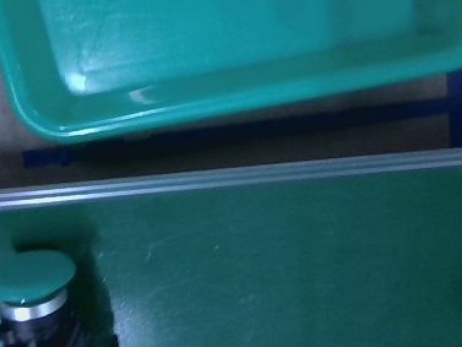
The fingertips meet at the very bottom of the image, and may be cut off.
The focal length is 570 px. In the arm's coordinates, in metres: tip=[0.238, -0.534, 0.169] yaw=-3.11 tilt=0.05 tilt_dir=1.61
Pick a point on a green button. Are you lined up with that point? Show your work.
Green button: at (26, 278)
Spot straight below the gripper: (273, 227)
Offset right in the picture: about -0.112 m
Offset up in the picture: about -0.018 m
Picture right, in the arm's axes = (cos(yaw), sin(yaw)) = (cos(-3.11), sin(-3.11)) = (-1.000, -0.032)
Picture up, in the arm's axes = (-sin(yaw), cos(yaw)) = (0.032, -1.000)
Move = offset right * picture right + offset up * picture up = -0.112 * (-1.000, -0.032) + (-0.018) * (0.032, -1.000) = (0.111, 0.022) m
Goal = tip + move = (0.238, -0.534) + (0.111, 0.022) = (0.349, -0.512) m
Distance to move = sqrt(0.111^2 + 0.022^2) = 0.113 m
Lined up (within 0.02 m)? 0.113 >= 0.02, so no
